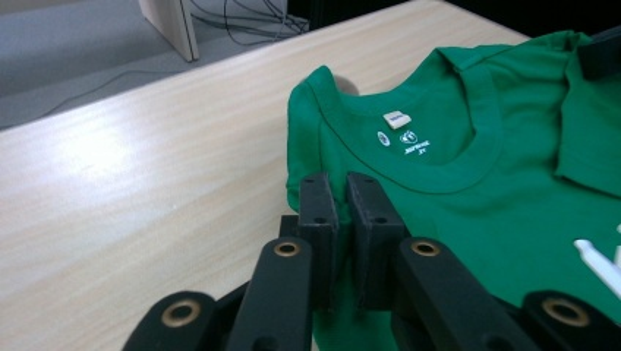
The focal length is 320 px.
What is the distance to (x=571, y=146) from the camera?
19.7 cm

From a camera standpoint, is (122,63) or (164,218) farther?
(122,63)

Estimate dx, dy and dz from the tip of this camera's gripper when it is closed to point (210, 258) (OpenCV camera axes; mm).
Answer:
(-59, 33, 43)

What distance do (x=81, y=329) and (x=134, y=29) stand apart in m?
1.926

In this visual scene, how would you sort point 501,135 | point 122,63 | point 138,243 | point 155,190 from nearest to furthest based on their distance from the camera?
point 138,243, point 155,190, point 501,135, point 122,63

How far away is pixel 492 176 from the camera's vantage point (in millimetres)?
188

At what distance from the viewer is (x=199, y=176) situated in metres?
0.189

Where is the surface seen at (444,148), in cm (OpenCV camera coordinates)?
(8.4, -1.7, 19.8)

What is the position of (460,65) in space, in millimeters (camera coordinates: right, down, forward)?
(102, -76, 215)

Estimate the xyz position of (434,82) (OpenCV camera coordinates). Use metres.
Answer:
(0.087, -0.065, 0.221)

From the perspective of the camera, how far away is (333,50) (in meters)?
0.298

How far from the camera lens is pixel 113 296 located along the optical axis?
0.464 feet

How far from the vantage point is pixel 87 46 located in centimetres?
152.4

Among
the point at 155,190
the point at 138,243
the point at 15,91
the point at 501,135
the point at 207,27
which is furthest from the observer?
the point at 207,27

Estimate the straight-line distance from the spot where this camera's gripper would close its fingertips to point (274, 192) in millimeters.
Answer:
78

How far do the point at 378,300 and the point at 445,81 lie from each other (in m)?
0.188

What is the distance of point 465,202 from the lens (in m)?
0.174

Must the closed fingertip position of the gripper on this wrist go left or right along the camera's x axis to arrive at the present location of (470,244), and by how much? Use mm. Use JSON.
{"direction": "right", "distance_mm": 71}

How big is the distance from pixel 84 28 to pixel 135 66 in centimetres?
48.2

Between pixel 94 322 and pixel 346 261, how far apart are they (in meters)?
0.117

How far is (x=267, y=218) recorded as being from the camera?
174 mm

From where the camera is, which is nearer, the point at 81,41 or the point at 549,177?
the point at 549,177

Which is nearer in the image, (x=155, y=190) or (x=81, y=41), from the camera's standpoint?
(x=155, y=190)

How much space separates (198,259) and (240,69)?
171 millimetres

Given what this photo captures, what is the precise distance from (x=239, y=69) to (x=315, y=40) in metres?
0.088

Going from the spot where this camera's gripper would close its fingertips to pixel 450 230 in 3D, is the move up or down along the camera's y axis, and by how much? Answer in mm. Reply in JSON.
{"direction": "down", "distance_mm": 20}

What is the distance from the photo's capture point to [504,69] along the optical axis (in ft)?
0.703
